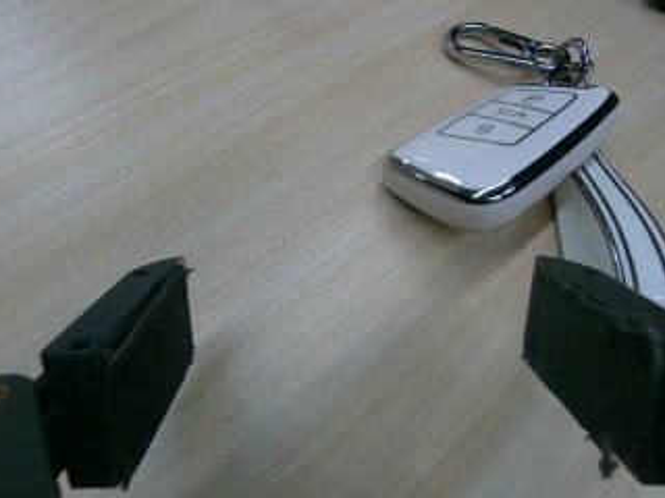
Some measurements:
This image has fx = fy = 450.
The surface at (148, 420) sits 0.074 meters from the camera.
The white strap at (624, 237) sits 0.117 meters from the camera.
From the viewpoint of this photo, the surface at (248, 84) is 0.158 meters away.
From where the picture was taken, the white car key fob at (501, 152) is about 0.121 meters away.
